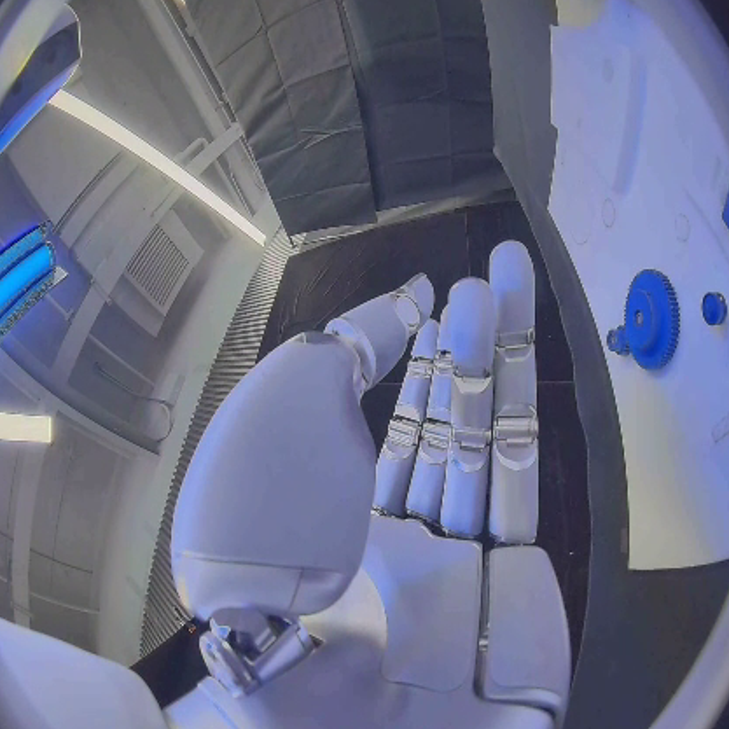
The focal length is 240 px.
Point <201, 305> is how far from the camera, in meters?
Around 1.698 meters.
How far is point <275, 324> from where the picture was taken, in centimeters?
Close to 126.9 centimeters.
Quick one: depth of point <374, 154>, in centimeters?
Point <374, 154> sits about 107.1 centimeters away.
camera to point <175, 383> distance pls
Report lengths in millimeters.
About 1394 millimeters.
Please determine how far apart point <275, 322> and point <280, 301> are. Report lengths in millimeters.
~134 millimeters
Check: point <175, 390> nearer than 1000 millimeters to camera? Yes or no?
No.
